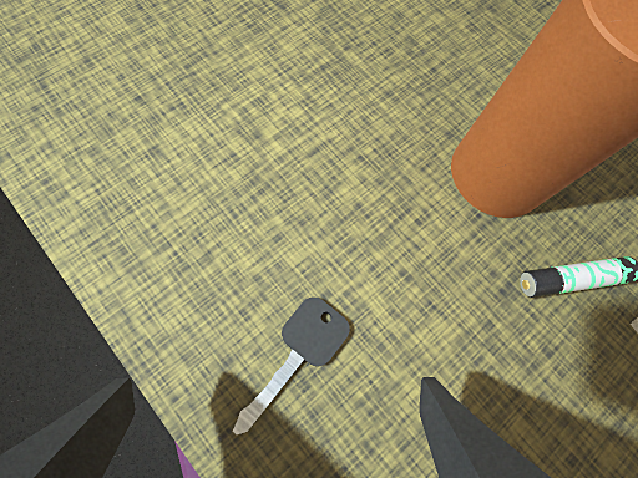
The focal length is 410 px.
<question>Which sits in front relative to the camera, the cylinder at [555, 110] or the battery at [580, 276]?</question>
<answer>The nearer one is the cylinder.</answer>
<question>Could you check if the spot at pixel [500, 423] is closer to the camera than 0.093 metres?</question>
<answer>no</answer>
<question>Of the two, the spot at pixel [191, 80] and the spot at pixel [545, 192], which one is farther back?</question>
<answer>The spot at pixel [191, 80], I'd say.</answer>
<question>Where along the depth axis is the key at [303, 345], counting from the camera, in meters?</question>
<answer>I'd estimate 0.148 metres.</answer>
<question>What's the camera depth reading for the spot at pixel [504, 149], in meters?</question>
<answer>Looks like 0.139 metres.</answer>
<question>What distance separates the spot at pixel [592, 442] from the camera, in meters?</question>
<answer>Estimated at 0.147 metres.</answer>
